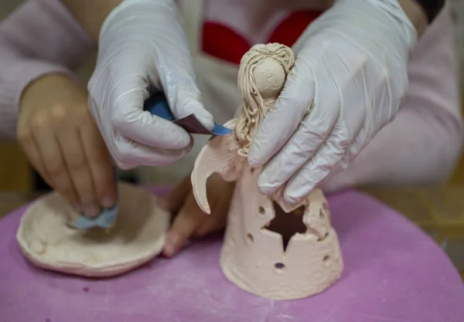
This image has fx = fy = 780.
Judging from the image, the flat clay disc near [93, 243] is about 0.132 metres long.
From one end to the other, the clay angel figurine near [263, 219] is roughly 0.200 metres.
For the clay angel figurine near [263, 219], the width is 0.095 metres.
